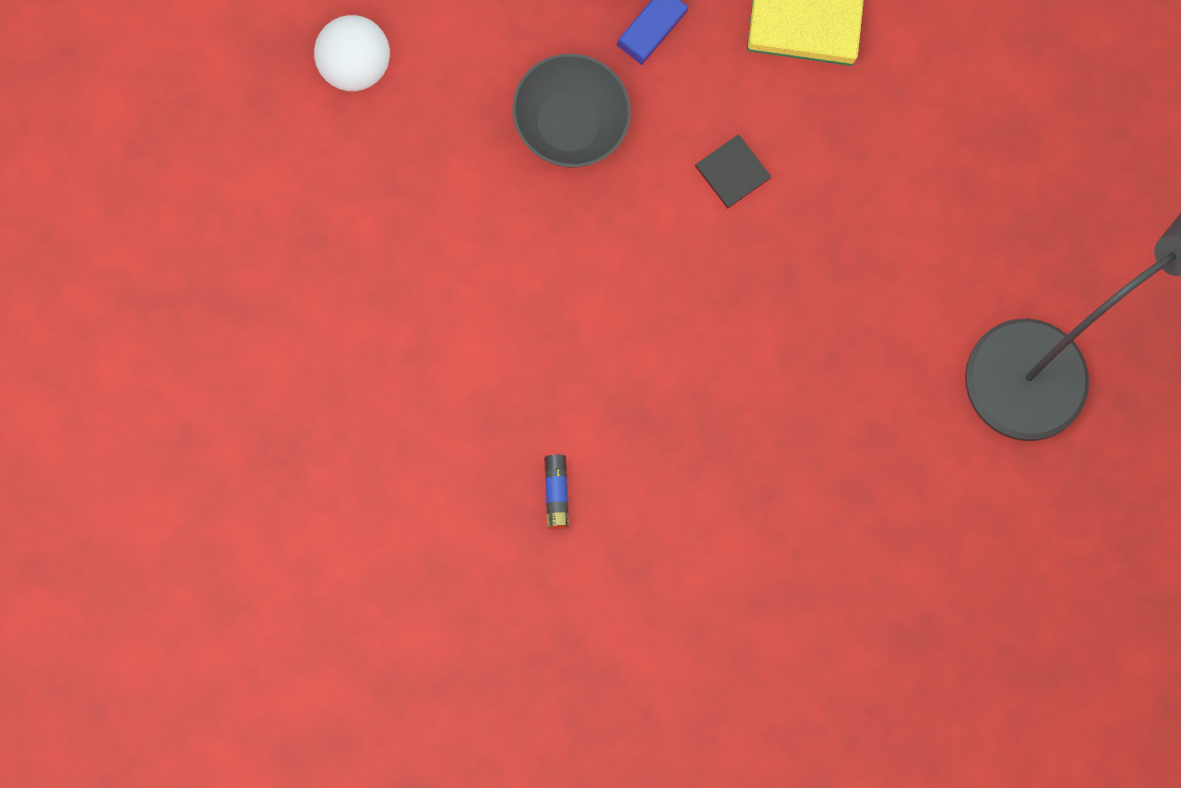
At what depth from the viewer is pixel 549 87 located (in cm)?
329.7

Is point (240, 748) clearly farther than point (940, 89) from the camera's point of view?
No

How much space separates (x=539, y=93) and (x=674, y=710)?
628mm

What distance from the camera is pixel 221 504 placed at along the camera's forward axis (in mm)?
3182

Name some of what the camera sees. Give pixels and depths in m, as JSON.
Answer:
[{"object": "block", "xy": [651, 28], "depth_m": 3.311}, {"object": "tile", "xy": [733, 171], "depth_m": 3.299}]

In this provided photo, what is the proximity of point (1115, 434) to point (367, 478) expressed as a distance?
0.742m

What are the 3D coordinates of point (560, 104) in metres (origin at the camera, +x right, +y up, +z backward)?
(-0.030, 0.289, -3.300)

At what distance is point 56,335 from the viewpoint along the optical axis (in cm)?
320.4

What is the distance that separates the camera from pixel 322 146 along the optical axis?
10.735 ft

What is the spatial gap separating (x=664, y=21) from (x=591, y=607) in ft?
1.956

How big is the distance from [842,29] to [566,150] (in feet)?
1.005

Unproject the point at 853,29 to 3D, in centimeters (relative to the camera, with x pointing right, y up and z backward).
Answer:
(26.5, 36.6, -332.4)

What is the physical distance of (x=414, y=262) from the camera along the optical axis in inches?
128.10

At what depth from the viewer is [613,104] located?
3290 mm

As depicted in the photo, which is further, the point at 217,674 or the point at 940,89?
the point at 940,89

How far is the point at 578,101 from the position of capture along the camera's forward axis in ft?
10.836

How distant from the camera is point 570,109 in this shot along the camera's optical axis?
330.0cm
